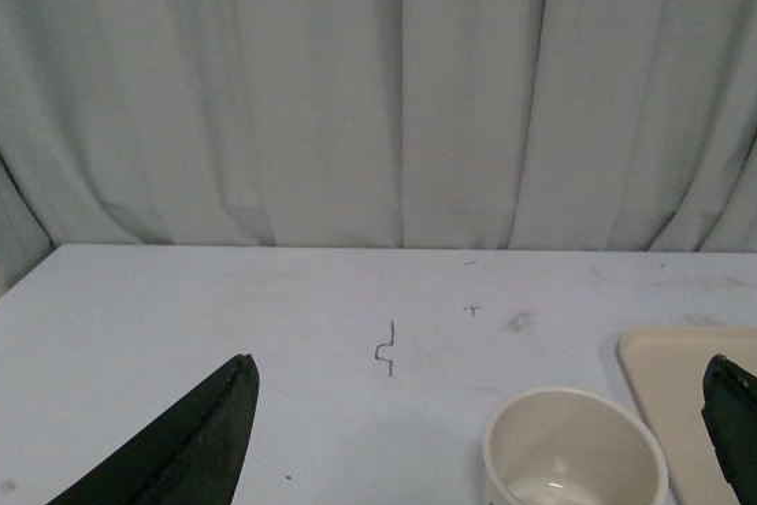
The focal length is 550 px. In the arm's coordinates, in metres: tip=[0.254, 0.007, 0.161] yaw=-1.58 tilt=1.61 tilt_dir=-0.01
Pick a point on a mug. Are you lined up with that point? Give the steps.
Mug: at (572, 483)
Spot straight below the gripper: below the picture
Error right in the picture ≈ 0.098 m
Error up in the picture ≈ 0.166 m
Picture right, in the arm's axes = (cos(yaw), sin(yaw)) = (cos(-1.58), sin(-1.58)) = (-0.009, -1.000)
Picture up, in the arm's axes = (-sin(yaw), cos(yaw)) = (1.000, -0.009)
Move = error right × picture right + error up × picture up = 0.098 × (-0.009, -1.000) + 0.166 × (1.000, -0.009) = (0.165, -0.099) m
Target = tip + move = (0.254, 0.007) + (0.165, -0.099) = (0.419, -0.092) m
Distance to move = √(0.165² + (-0.099)²) = 0.192 m
Lined up (within 0.02 m)? 0.192 ≥ 0.02, so no
